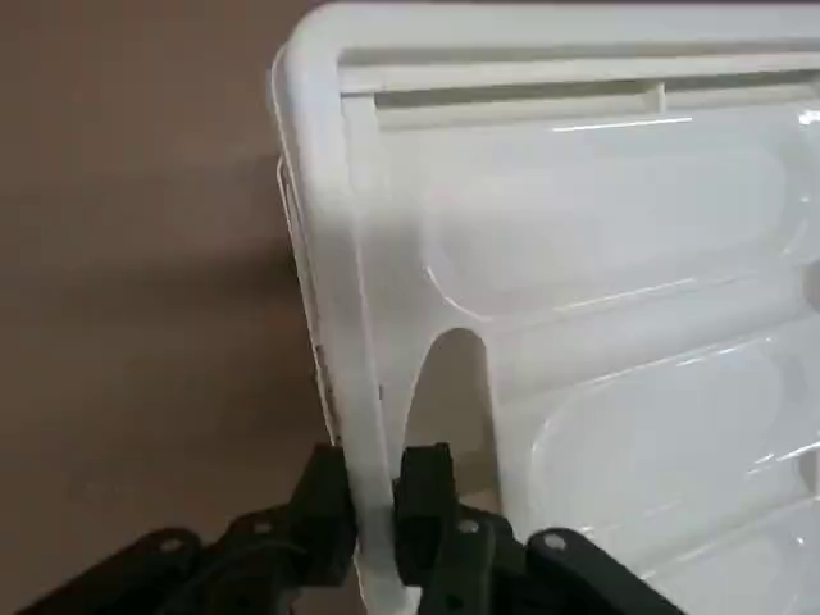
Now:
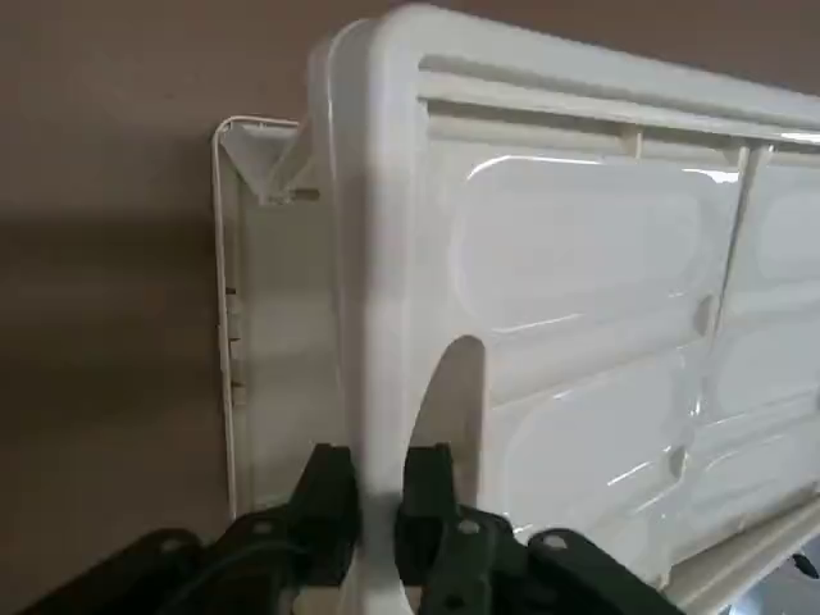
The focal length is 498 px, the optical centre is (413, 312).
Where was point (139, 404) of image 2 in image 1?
[249, 467]
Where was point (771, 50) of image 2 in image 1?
out of view
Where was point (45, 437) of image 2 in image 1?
[168, 504]
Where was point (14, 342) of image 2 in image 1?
[128, 414]
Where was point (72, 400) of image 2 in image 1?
[186, 467]
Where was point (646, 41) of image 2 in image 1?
out of view
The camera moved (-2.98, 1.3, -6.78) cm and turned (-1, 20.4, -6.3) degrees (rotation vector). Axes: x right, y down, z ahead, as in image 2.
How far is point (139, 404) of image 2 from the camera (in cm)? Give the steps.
Same point in image 1: (249, 467)
Lens distortion: small
Corrected for the turn = (249, 467) rotated by (1, -20.4, 6.3) degrees = (-4, 457)
Disparity in x = -4 - 139 = -143 px
Pixels from centre = -4 - 413 = -417 px
Depth = (focal length * move right - pixels from centre * move ahead) / disparity = (498 * (-2.98) - (-417) * (-6.78)) / (-143) = (-1484.04 - 2827.26) / (-143) = -4311.3 / (-143) = 30.1 cm
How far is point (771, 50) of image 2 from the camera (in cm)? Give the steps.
Same point in image 1: out of view, so can't triangulate
Depth by eye: about 55.0 cm
